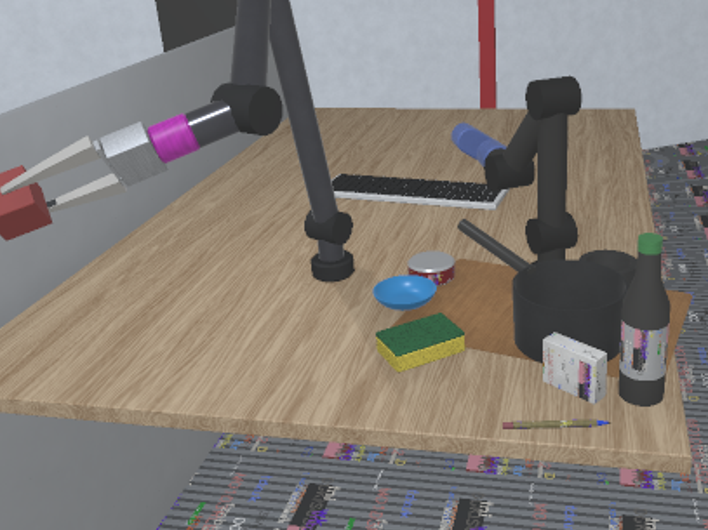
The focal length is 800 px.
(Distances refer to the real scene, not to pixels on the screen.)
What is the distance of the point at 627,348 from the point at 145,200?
117.1 cm

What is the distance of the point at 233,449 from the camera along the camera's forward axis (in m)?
2.190

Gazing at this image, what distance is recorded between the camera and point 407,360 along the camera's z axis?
1162 millimetres

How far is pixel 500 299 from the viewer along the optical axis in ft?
4.391

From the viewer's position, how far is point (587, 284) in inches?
48.77

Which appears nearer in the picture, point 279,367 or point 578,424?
point 578,424

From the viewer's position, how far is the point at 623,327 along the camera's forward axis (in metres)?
1.014

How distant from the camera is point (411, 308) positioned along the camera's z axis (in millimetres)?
1310

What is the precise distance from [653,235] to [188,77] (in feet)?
4.373

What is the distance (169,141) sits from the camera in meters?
0.960

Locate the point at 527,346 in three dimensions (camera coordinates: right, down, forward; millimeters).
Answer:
(256, 120, 1161)

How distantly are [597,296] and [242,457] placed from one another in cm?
122.6

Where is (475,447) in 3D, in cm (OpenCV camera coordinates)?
(15.7, 23.3, 102.2)

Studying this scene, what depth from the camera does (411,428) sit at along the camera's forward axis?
1.048 m

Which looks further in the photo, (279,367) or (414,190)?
(414,190)

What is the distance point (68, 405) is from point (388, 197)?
2.824ft

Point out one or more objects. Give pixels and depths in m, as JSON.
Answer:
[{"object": "can", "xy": [434, 266], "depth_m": 1.397}, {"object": "bottle", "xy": [644, 329], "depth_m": 0.987}, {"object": "pen", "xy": [554, 424], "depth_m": 1.011}, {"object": "block", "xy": [13, 205], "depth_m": 0.937}]

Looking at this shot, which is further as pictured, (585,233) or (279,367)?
(585,233)
